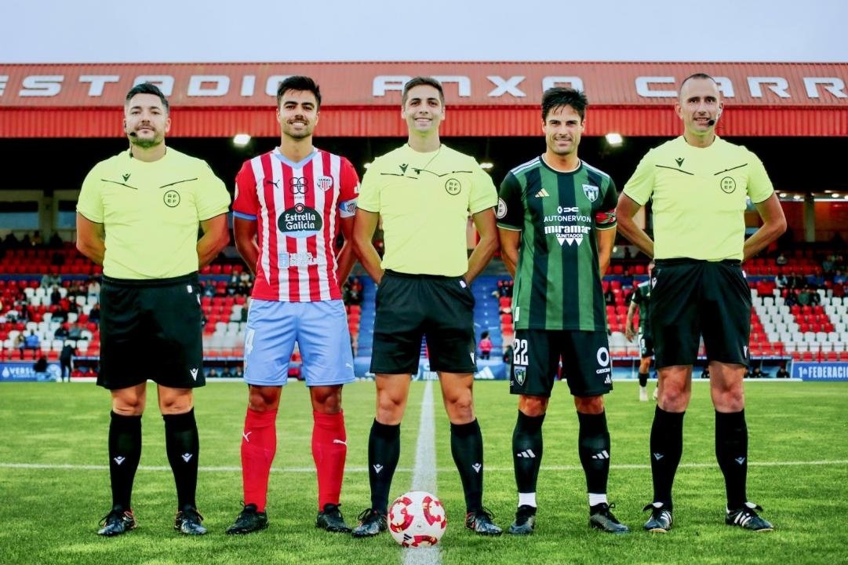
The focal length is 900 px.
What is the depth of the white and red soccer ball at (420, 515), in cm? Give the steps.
Endpoints: (387, 520), (446, 520)
Actual size: about 27.4 cm
Size in the image = 446 - 387 = 59 px
Distance from the camera = focal length * actual size / size in the image = 900 * 27.4 / 59 = 418.0 cm
